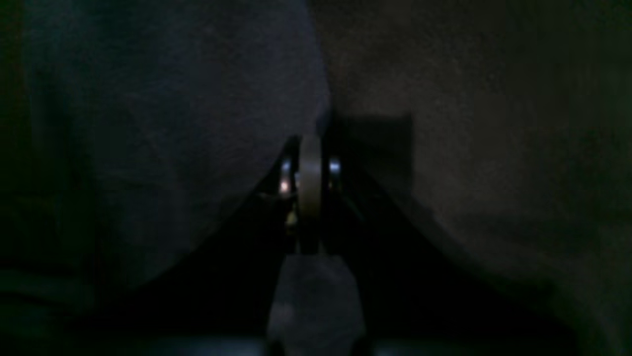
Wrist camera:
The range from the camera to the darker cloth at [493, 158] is 4.5 inches.
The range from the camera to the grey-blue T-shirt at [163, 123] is 5.0 inches.
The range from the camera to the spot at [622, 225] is 4.5 inches.
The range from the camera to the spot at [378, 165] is 4.7 inches.
